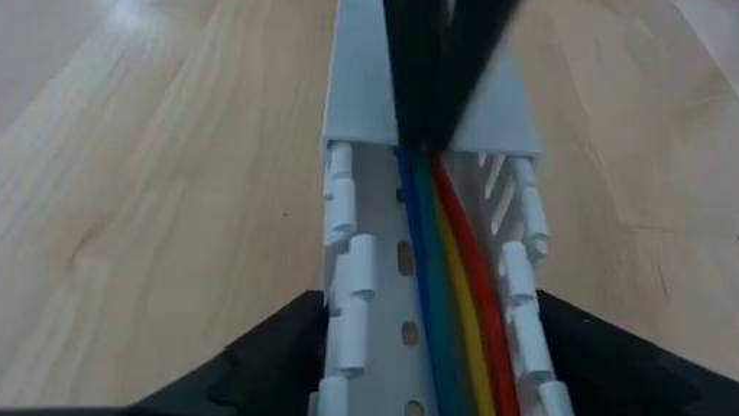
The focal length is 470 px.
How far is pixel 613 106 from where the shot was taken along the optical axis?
20.6 cm

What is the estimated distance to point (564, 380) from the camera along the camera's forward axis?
0.083 metres

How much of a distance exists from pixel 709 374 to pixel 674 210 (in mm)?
124

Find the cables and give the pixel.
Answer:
[456,325]

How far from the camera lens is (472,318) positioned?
9.7cm

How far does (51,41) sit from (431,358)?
0.659 ft

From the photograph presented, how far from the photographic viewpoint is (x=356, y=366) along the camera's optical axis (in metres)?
0.075

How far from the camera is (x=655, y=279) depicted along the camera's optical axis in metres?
0.146

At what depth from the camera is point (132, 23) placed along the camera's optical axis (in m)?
0.210

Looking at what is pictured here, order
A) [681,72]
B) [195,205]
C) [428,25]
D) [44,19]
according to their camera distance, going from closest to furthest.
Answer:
1. [428,25]
2. [195,205]
3. [44,19]
4. [681,72]

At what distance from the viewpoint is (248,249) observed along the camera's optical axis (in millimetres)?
141

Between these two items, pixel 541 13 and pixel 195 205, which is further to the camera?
pixel 541 13

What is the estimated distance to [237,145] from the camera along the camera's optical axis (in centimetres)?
16.8

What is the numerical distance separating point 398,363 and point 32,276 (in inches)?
4.06

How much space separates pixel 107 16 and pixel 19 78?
0.051m

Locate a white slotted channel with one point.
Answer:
(383, 278)

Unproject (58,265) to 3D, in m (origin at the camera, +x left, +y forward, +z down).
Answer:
(0.086, 0.132, 0.016)

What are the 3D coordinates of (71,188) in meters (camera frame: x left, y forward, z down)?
(0.093, 0.149, -0.006)

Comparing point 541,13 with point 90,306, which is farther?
point 541,13
